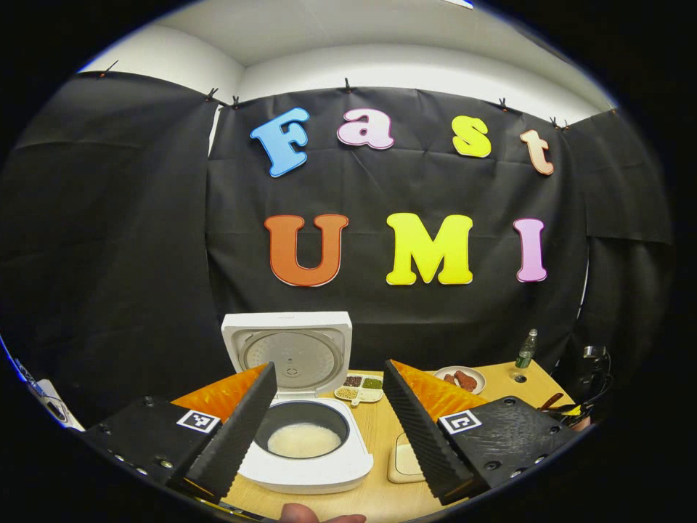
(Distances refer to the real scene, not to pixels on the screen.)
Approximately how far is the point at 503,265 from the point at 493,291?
0.408 ft

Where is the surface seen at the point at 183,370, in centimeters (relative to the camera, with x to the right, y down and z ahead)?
(-62.5, 47.1, 62.2)

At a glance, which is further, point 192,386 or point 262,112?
point 262,112

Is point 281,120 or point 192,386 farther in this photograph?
point 281,120

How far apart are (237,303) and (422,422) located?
36.24 inches

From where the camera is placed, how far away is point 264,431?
336 millimetres

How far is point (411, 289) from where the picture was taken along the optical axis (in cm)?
82.1

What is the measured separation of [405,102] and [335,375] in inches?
44.12

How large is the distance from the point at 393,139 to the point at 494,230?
1.843 feet

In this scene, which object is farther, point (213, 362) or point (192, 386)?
point (213, 362)

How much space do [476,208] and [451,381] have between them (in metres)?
0.717

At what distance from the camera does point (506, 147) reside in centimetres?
72.1

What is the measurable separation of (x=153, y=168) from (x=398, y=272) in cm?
99.4

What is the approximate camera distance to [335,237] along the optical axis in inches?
32.46

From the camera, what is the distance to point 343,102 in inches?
29.91

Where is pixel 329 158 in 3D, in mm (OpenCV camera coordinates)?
(-66, -441, 796)

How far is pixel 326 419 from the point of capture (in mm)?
403

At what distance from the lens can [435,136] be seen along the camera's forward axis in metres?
0.760

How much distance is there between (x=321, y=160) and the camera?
0.798 metres

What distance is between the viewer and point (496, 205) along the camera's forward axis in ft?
2.498

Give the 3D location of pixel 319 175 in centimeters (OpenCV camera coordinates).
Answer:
(-10.7, -36.5, 80.6)
